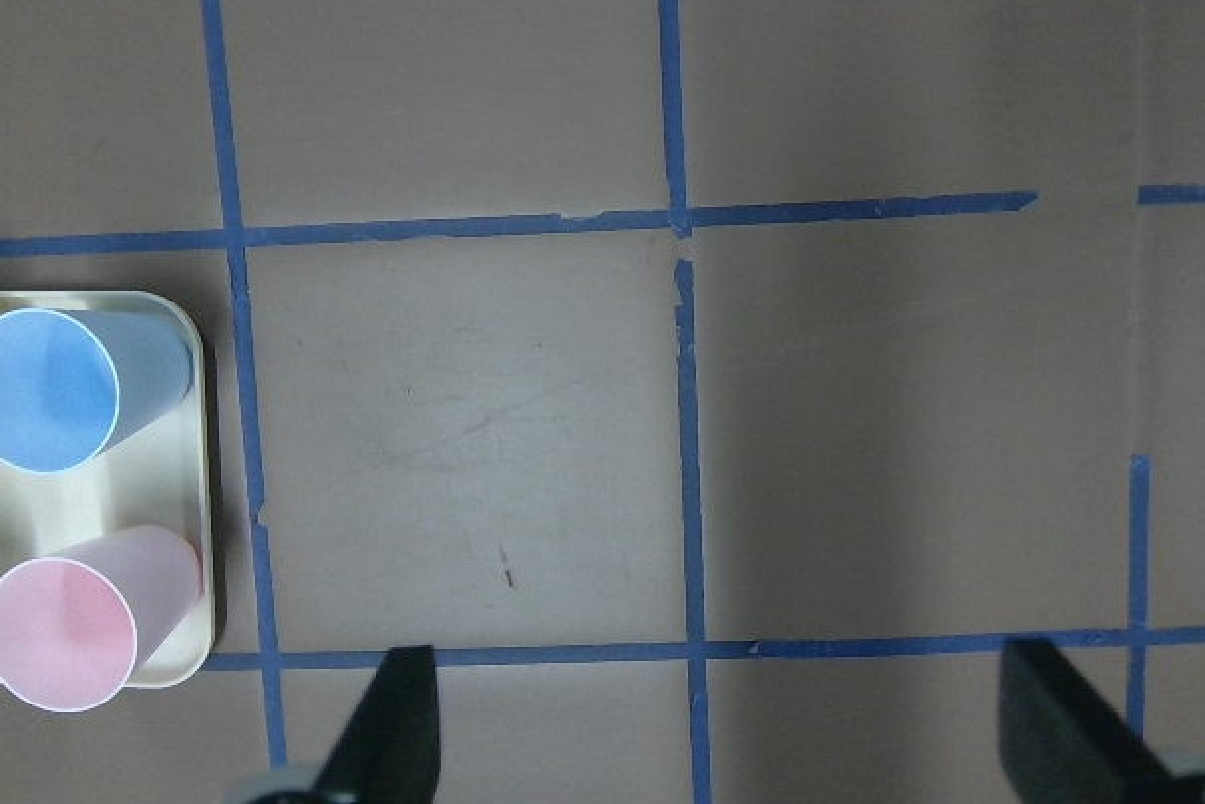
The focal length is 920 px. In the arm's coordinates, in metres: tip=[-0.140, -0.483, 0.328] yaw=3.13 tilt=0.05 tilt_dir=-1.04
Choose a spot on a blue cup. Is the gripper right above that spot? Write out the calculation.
Blue cup: at (60, 399)
Spot straight below the gripper: (687, 392)
Gap right in the picture ≈ -0.323 m
Gap up in the picture ≈ 0.007 m
Picture right, in the arm's axes = (cos(yaw), sin(yaw)) = (cos(3.13), sin(3.13)) = (-1.000, 0.012)
Picture up, in the arm's axes = (-sin(yaw), cos(yaw)) = (-0.012, -1.000)
Move = gap right · picture right + gap up · picture up = -0.323 · (-1.000, 0.012) + 0.007 · (-0.012, -1.000) = (0.323, -0.011) m
Goal = tip + move = (-0.140, -0.483) + (0.323, -0.011) = (0.183, -0.494) m
Length of the move = √(0.323² + (-0.011)²) = 0.323 m
Lined up (within 0.02 m)? 0.323 ≥ 0.02, so no
